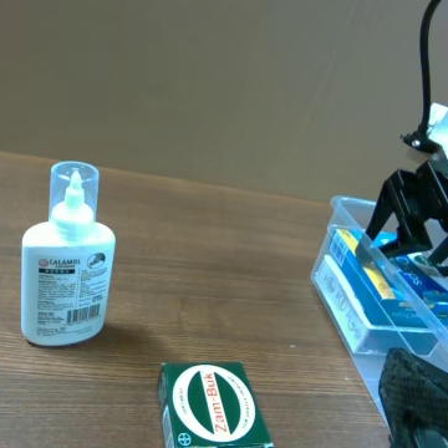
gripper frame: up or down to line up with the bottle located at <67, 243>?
Down
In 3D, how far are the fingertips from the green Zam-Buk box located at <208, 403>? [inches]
Approx. 7.4 in
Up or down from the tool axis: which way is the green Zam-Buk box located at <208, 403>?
Down
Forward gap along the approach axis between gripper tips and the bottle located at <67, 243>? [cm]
Approx. 15.9 cm
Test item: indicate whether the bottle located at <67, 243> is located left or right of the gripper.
Left
